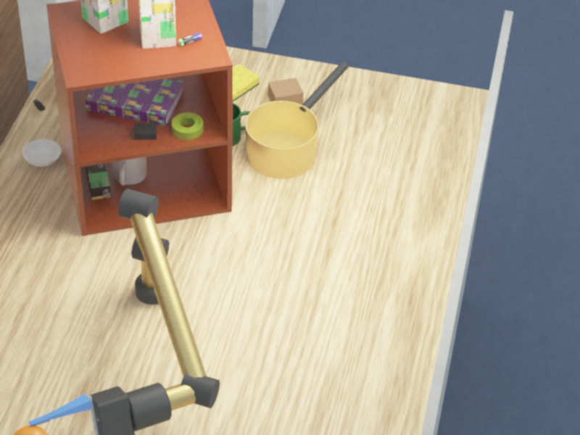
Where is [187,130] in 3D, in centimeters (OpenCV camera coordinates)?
(-21.9, -18.5, 297.2)

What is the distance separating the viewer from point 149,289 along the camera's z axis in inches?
114.67

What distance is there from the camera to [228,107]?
291.8 cm

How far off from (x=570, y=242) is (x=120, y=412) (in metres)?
2.05

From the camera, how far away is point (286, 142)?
3303mm

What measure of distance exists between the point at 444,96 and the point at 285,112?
0.43 meters

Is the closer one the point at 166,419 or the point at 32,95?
the point at 166,419

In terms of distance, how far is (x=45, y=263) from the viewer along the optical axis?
3004 millimetres

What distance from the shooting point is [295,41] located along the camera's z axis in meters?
4.84

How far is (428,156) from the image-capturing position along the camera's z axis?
3.29 meters

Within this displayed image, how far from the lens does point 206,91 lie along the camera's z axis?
121.94 inches

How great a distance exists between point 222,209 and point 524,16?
2.23m

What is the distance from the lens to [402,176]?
3.24 metres

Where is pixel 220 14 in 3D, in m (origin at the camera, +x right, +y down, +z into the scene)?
(-0.246, -0.723, 4.944)

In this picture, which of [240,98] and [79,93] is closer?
[79,93]

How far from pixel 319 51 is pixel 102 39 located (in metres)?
2.00

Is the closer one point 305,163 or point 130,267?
point 130,267

